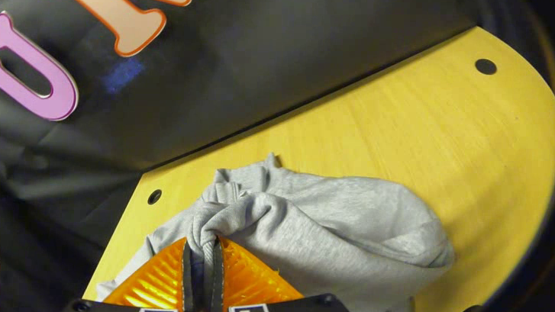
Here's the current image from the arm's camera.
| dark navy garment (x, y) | dark navy garment not found |
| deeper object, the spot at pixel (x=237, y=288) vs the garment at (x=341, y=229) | garment at (x=341, y=229) |
